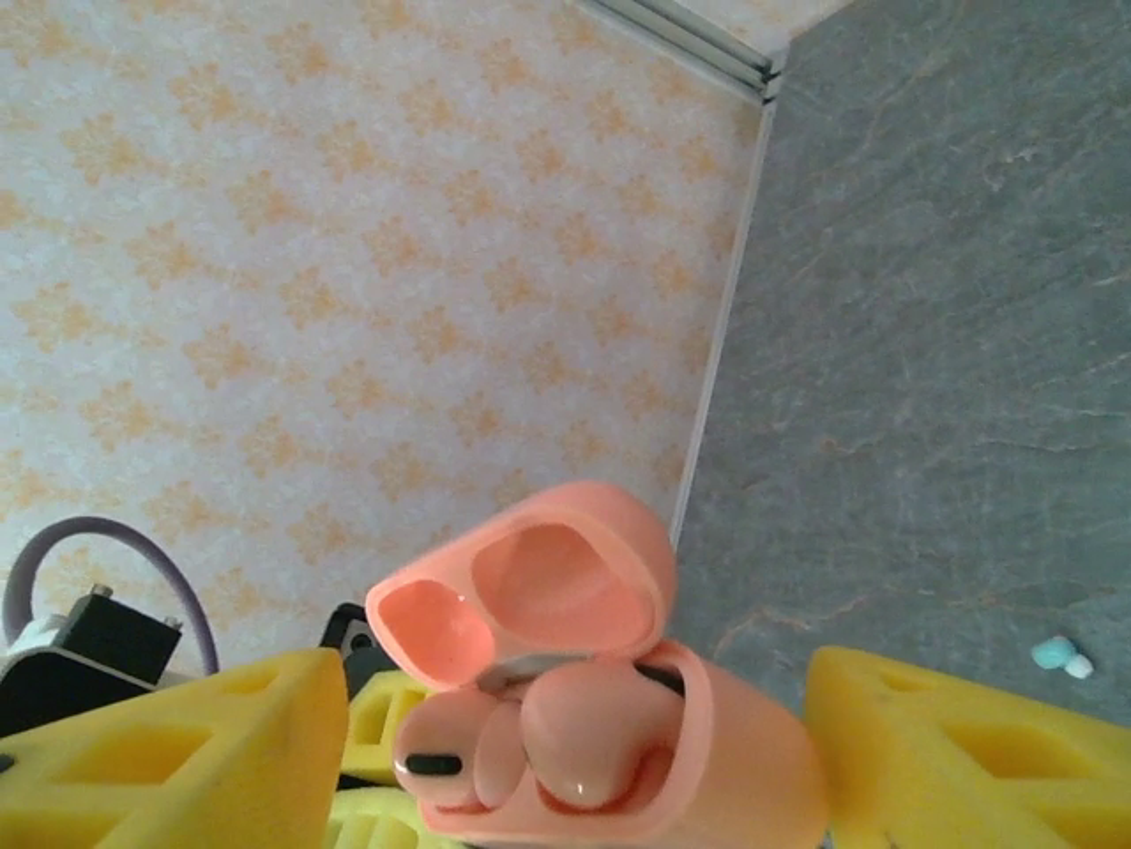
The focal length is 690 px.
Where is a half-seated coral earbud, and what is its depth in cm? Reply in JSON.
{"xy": [594, 715], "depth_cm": 7.7}
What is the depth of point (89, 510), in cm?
58.0
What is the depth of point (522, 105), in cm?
71.9
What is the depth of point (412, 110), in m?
0.672
